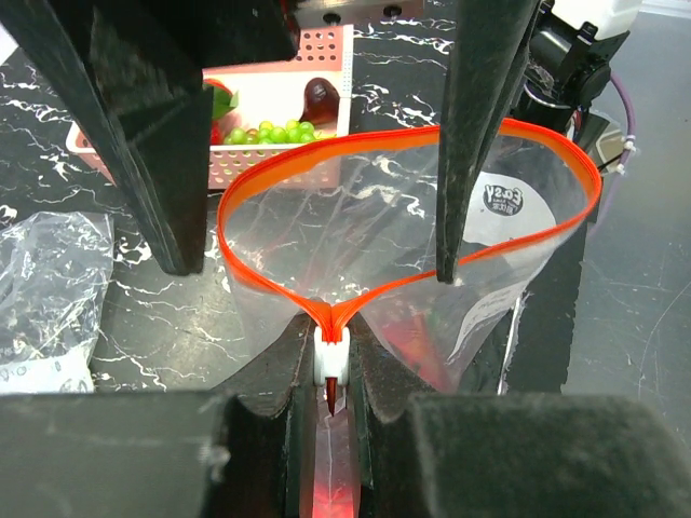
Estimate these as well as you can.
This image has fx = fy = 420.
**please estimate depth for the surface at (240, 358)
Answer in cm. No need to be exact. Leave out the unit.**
41

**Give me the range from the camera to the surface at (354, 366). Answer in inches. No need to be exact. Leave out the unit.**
4

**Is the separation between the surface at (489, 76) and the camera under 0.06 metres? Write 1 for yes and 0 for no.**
0

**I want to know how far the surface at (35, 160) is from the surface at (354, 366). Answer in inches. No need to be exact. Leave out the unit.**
24

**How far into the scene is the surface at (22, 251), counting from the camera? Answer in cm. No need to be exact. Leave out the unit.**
48

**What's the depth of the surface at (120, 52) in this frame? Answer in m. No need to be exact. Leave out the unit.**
0.11

